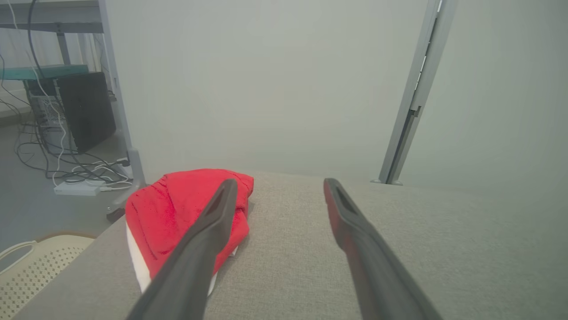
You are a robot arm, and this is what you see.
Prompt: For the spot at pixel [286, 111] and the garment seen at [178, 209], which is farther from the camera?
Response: The spot at pixel [286, 111]

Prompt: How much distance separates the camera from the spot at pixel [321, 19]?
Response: Approximately 61.0 centimeters

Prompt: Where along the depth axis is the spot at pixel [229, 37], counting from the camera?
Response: Approximately 65.9 centimeters

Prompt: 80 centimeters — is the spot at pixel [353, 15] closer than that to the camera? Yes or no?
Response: Yes

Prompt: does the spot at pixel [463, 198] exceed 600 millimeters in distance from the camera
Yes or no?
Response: No

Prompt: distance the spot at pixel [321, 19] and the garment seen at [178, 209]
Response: Approximately 60.6 centimeters

